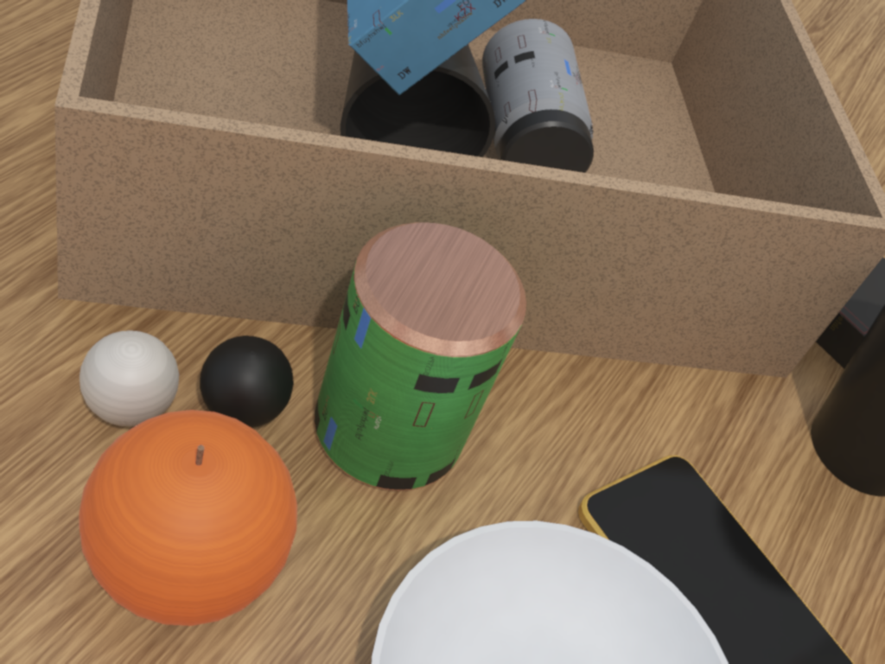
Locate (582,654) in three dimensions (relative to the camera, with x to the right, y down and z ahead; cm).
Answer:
(6.1, 14.1, 47.4)

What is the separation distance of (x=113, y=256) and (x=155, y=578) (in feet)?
0.590

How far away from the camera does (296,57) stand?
27.42 inches

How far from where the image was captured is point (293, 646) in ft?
1.467

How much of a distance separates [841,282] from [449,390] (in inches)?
9.44

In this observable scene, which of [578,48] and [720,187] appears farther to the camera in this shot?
[578,48]

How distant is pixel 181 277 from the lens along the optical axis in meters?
0.525

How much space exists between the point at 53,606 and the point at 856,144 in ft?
1.489

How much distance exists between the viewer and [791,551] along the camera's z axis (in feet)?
1.786

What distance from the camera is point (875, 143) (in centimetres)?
81.1

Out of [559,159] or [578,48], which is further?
[578,48]

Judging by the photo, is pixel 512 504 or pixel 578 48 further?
pixel 578 48

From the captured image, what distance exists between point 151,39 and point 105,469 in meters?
0.357

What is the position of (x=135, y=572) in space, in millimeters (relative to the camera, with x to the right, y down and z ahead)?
(-111, 87, 392)

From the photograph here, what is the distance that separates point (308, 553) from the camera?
0.476 meters

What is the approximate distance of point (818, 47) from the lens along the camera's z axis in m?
0.884

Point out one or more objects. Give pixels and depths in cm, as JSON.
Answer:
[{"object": "jar", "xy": [538, 97], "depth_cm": 63.5}, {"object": "can", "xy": [416, 354], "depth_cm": 43.0}]

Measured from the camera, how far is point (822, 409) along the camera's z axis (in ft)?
1.944
